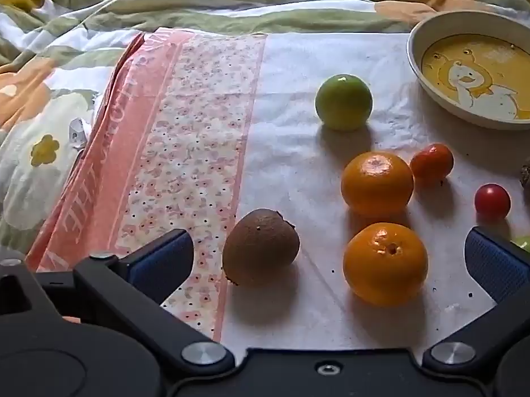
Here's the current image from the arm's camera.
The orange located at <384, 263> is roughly 5.9 cm across.
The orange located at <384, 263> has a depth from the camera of 27.6 cm.
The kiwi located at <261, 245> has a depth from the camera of 29.6 cm.
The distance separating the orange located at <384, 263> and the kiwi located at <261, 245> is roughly 8.9 cm.
